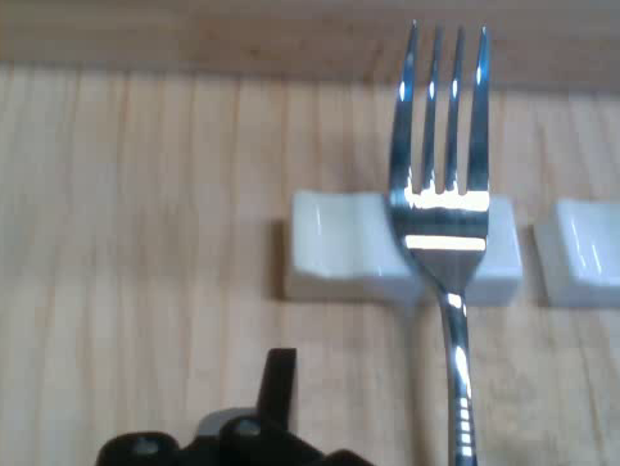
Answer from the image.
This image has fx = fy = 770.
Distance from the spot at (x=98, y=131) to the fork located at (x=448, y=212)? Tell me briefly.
About 0.128 metres.
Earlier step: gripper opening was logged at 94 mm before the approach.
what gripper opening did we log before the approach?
94 mm
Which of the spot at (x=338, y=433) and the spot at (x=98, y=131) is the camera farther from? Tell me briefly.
That's the spot at (x=98, y=131).
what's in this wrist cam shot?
A shiny metal fork resting across a white block on a light wooden surface, with part of a second white block at the right and a black gripper at the bottom.
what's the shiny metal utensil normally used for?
Picking up and eating food.
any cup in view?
No, no cup.
